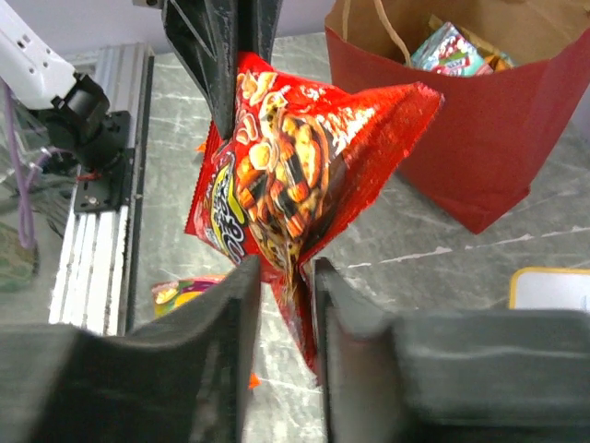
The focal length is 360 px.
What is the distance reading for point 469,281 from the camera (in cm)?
47.1

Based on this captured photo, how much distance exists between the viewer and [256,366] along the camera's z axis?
0.432 meters

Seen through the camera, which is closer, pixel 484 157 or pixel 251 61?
pixel 251 61

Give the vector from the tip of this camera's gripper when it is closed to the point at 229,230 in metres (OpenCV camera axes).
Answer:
(-0.030, -0.012, 0.016)

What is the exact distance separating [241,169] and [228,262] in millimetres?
369

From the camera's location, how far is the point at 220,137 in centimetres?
18.9

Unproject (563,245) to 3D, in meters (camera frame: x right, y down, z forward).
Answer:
(0.357, 0.036, 0.489)

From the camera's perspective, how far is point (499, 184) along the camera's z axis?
0.422m

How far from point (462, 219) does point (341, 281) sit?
436 millimetres

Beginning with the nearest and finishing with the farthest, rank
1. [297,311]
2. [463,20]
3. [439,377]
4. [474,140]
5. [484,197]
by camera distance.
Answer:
[439,377], [297,311], [474,140], [484,197], [463,20]

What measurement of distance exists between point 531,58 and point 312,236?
1.689 feet

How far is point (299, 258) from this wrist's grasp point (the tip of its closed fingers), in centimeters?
2.1

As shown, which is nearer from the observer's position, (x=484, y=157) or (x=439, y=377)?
(x=439, y=377)

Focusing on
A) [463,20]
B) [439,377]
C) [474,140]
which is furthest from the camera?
[463,20]

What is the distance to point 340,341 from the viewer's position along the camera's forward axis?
69 millimetres

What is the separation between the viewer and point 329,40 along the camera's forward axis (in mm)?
382

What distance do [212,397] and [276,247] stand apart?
7.9cm

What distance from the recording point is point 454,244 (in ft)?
1.631

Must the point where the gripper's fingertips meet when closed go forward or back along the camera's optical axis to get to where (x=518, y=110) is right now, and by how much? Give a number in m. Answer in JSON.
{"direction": "forward", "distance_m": 0.179}

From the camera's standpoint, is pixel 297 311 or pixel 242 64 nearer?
pixel 297 311

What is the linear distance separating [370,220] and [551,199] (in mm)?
269

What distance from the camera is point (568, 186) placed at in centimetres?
53.3

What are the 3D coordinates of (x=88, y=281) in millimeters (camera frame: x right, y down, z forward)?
(-293, 85, 495)

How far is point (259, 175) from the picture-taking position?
14.0 cm

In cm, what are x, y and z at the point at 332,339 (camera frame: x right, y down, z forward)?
(0.7, 2.7, 8.1)

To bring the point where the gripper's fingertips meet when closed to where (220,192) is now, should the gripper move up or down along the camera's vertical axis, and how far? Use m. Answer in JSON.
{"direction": "up", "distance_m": 0.029}

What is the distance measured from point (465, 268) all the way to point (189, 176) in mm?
426
